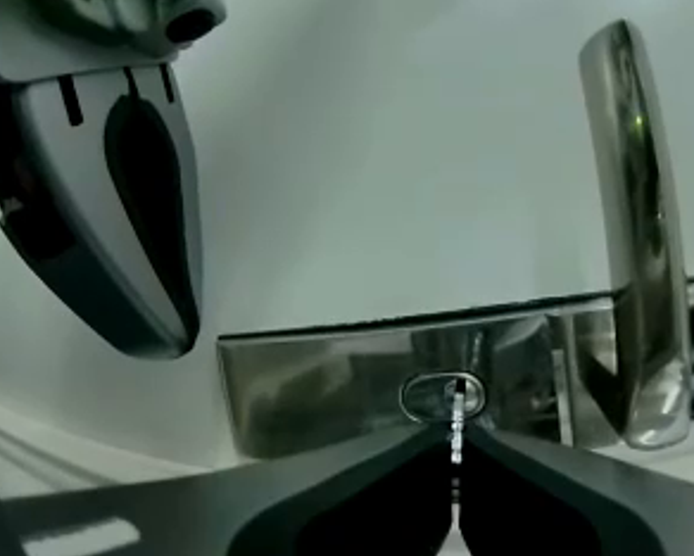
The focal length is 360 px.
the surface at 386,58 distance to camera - 6.9 in
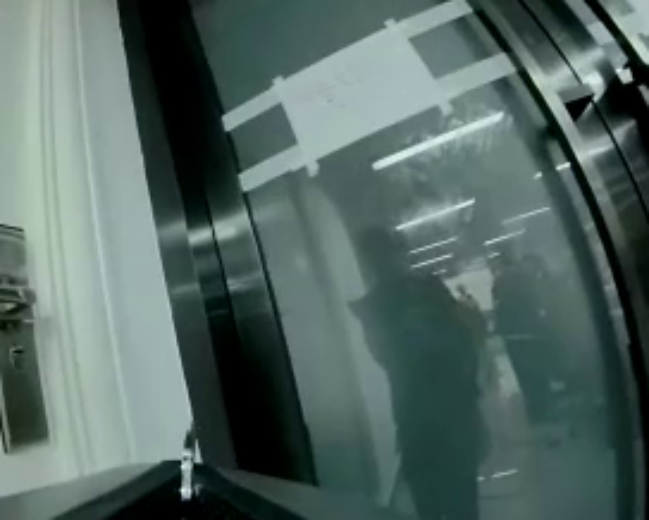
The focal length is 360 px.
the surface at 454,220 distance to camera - 28.5 in
